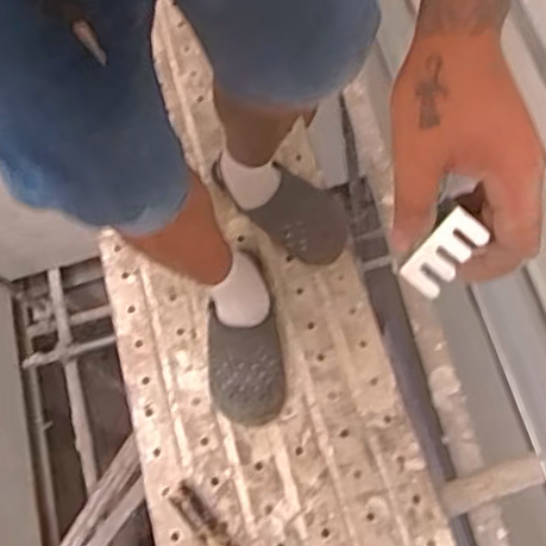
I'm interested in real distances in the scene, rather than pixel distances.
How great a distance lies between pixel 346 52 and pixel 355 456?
0.617 metres

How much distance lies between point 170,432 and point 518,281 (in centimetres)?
78.5

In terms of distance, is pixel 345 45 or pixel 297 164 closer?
pixel 345 45

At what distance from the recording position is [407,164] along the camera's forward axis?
376mm

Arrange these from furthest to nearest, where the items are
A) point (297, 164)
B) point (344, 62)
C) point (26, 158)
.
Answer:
point (297, 164) → point (344, 62) → point (26, 158)

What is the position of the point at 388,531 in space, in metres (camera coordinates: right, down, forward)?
(0.169, 0.364, 1.047)

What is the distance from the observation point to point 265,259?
3.967 ft

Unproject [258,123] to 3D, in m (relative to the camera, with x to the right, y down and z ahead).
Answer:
(-0.016, -0.202, 0.962)

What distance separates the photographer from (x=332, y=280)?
3.880 feet

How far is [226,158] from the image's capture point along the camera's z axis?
3.933ft

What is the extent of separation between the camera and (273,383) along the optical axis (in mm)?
1098

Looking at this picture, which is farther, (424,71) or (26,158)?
(26,158)

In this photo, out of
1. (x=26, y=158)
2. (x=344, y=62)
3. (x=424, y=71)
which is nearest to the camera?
(x=424, y=71)

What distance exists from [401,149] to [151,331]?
2.908 feet

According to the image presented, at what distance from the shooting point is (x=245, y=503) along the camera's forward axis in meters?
1.098

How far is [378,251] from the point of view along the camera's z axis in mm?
1855

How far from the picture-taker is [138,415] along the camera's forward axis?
1161 millimetres

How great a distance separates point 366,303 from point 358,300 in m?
0.015

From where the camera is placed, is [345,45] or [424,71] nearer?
[424,71]

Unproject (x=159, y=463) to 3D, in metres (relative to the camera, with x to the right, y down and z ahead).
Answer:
(-0.158, 0.276, 1.134)

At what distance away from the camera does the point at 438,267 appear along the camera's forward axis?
1.317ft

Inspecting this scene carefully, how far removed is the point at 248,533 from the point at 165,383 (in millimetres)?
257

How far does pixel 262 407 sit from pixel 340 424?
122 millimetres
